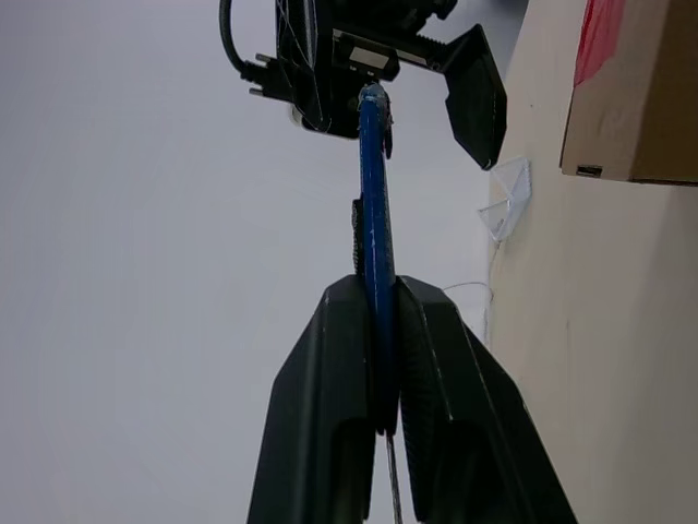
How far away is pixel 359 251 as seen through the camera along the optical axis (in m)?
0.096

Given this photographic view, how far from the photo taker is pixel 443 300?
0.258 ft

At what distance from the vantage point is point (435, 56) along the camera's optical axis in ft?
0.644

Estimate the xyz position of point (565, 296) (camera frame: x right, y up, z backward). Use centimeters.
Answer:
(18.5, -2.8, -36.7)

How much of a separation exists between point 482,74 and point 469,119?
0.018 m

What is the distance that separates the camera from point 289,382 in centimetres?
6.6

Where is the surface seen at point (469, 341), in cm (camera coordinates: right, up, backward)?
(2.0, -1.3, -7.2)

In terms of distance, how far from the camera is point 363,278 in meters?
0.091

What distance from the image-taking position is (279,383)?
67mm

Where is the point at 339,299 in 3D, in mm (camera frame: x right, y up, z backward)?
(-2, -6, -76)

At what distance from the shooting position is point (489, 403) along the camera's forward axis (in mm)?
62

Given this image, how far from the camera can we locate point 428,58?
198 mm

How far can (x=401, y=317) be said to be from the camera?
0.082 meters
